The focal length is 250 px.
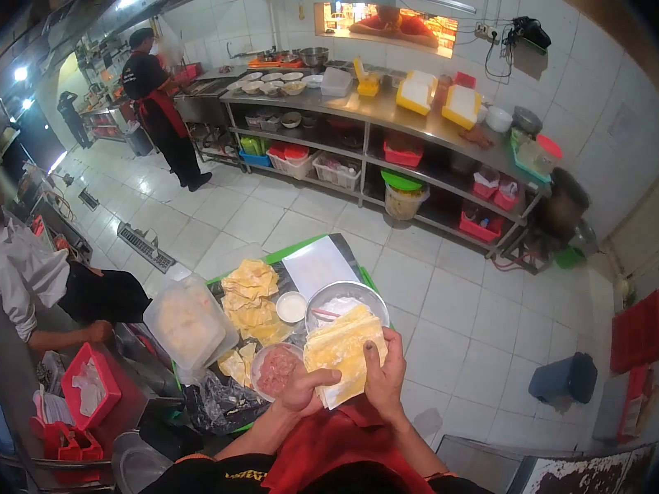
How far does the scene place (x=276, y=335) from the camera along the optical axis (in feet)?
2.336

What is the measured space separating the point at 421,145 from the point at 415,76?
0.508 metres

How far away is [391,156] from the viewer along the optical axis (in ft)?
4.795

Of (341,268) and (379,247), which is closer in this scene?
(341,268)

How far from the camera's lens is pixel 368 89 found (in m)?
1.386

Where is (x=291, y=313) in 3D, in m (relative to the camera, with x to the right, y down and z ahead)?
(-0.110, 0.192, 0.706)

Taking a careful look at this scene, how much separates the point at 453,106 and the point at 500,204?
0.678m

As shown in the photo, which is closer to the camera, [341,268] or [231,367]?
[231,367]

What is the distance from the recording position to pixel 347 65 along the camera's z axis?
1.541 metres

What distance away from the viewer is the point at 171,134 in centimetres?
167.3

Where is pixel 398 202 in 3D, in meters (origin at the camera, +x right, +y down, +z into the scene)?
(0.445, -0.289, 1.573)

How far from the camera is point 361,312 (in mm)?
378

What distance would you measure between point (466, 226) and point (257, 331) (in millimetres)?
1514

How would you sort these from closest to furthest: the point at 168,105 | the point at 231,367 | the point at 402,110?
the point at 231,367, the point at 402,110, the point at 168,105

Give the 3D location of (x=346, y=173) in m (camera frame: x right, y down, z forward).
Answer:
(0.122, -0.536, 1.784)

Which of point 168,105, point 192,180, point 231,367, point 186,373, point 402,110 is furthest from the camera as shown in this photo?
point 192,180

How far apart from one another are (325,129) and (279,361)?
60.88 inches

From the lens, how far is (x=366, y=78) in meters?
1.373

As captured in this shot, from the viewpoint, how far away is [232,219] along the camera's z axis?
2074 millimetres

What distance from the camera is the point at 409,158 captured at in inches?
57.24

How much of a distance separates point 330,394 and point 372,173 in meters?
1.548

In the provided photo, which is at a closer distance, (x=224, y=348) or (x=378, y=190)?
(x=224, y=348)

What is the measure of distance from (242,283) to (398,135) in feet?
4.015
